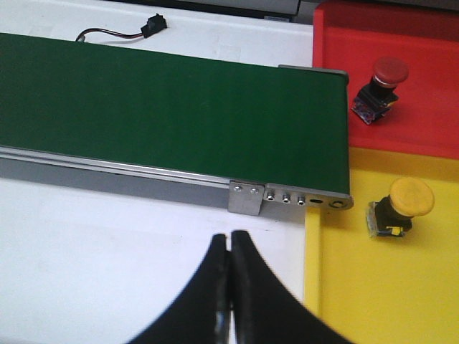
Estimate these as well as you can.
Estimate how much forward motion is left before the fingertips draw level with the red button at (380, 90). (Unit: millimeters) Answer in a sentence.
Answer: The gripper's remaining advance to be level with the red button at (380, 90) is 302 millimeters.
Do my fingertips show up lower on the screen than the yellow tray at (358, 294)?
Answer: No.
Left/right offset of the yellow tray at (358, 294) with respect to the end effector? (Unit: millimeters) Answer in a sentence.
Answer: Lining my fingers up with the yellow tray at (358, 294) takes a sideways move of 122 millimeters right.
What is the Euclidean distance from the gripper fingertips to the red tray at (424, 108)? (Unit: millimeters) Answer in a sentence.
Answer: The distance from the fingertips to the red tray at (424, 108) is 433 millimeters.
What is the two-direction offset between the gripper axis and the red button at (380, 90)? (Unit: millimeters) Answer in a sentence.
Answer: For the TCP to aim directly at the red button at (380, 90), the required in-plane correction is 171 millimeters right and 9 millimeters up.
